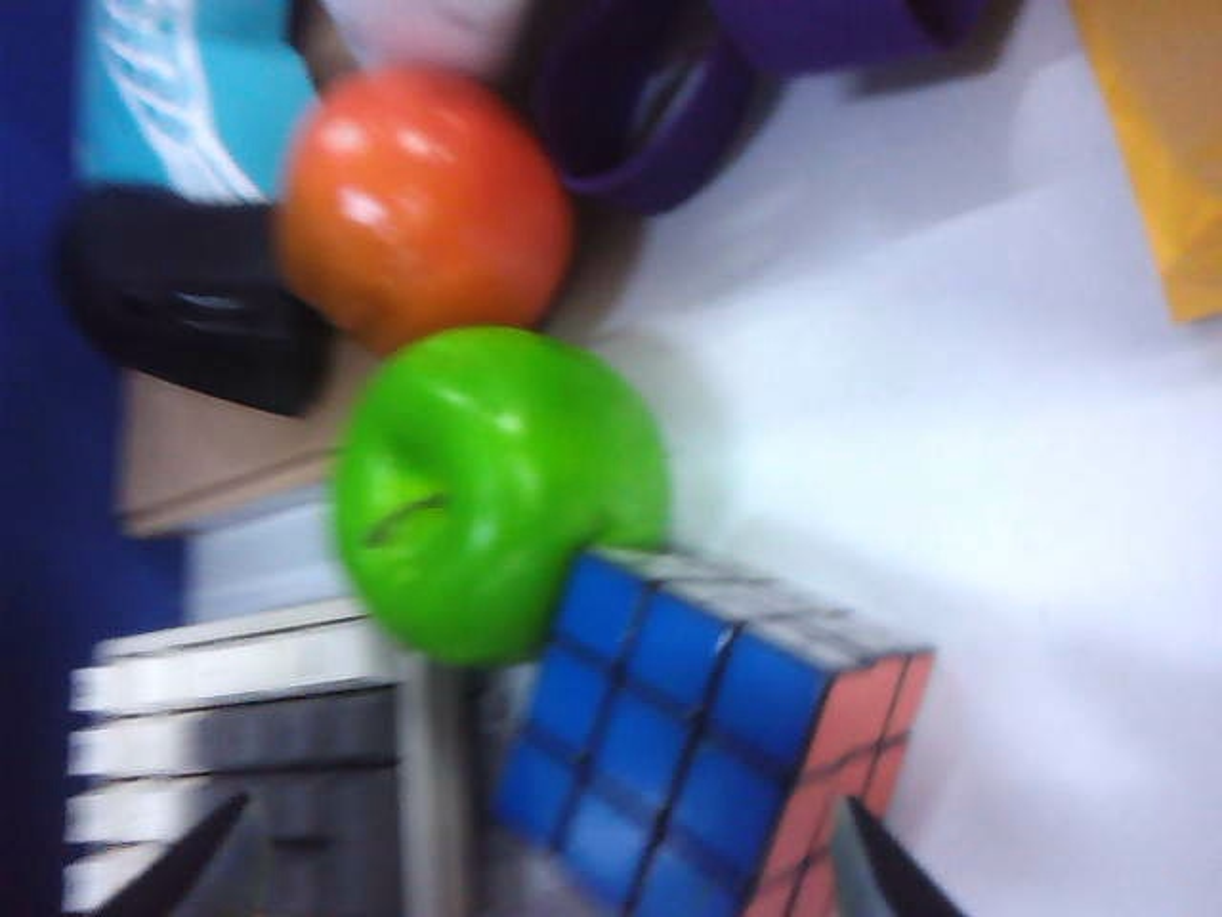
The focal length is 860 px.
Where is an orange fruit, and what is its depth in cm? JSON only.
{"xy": [422, 203], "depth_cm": 20.5}
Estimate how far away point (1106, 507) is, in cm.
16.9
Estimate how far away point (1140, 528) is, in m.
0.17
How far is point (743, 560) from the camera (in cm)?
21.5
